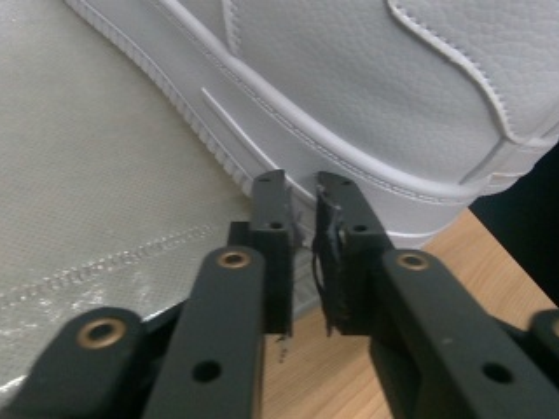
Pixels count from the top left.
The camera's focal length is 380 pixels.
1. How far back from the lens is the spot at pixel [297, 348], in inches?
12.6 inches from the camera.
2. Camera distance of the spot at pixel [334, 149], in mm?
It's 109 millimetres away.
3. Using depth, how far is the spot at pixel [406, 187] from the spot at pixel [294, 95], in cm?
It's about 4.3 centimetres.
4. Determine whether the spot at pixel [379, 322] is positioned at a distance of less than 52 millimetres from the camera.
no
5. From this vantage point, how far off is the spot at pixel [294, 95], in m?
Around 0.112 metres.
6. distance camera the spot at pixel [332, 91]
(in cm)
It's roughly 10.3 centimetres from the lens.
